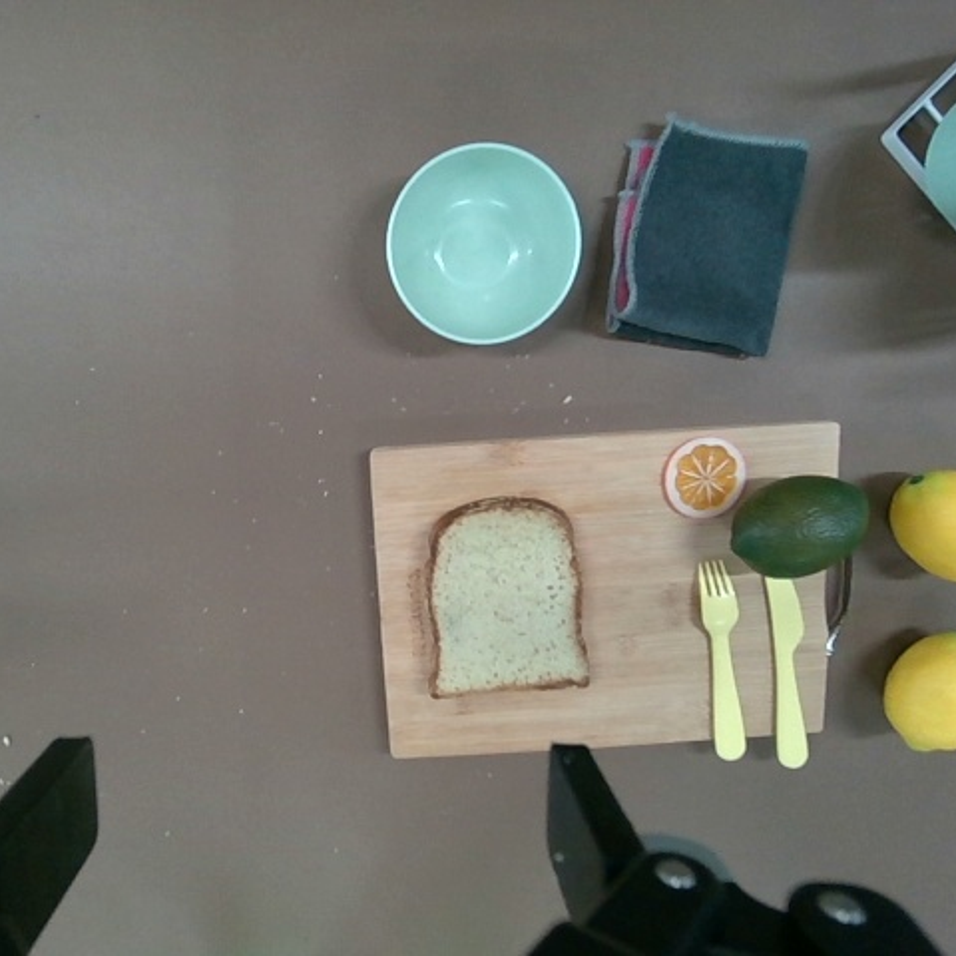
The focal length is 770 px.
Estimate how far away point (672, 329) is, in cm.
50.4
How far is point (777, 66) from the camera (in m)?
0.500
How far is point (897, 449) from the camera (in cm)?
54.7
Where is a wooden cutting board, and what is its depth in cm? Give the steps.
Position in the image: (646, 696)
Opposite edges: (603, 434), (622, 744)
Size in the image = sqrt((622 - 603)^2 + (744 - 434)^2) = 311 px
True size ≈ 23.6 cm
Depth = focal length * true size / size in the image = 770 * 23.6 / 311 = 58.4 cm
